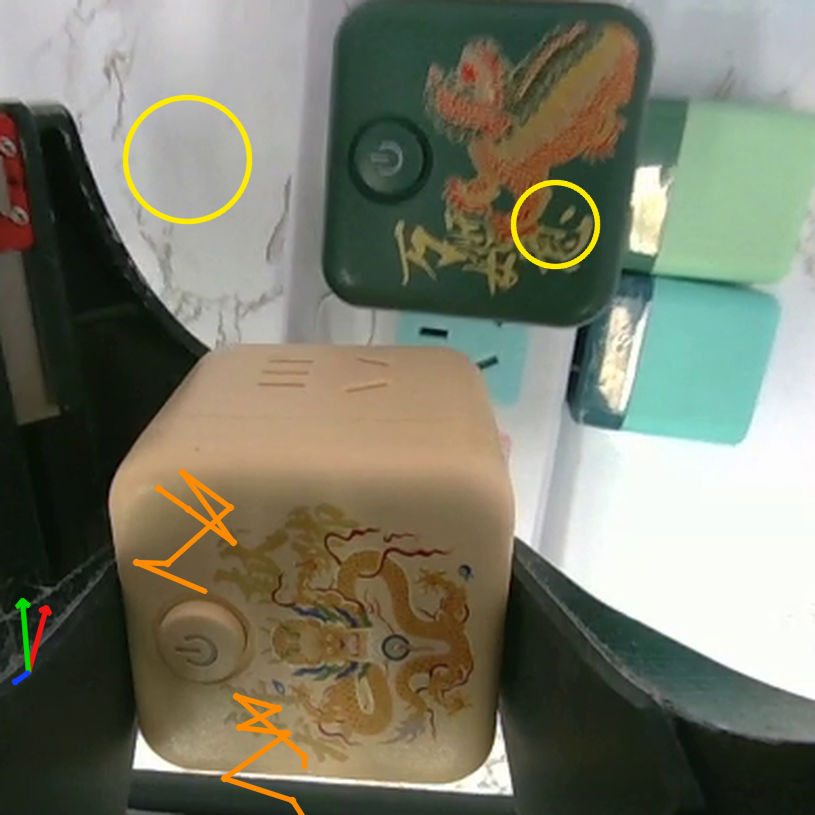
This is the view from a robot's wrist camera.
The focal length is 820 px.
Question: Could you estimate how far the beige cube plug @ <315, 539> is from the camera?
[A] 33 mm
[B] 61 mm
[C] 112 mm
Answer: C

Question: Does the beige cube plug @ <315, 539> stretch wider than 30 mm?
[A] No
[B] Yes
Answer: B

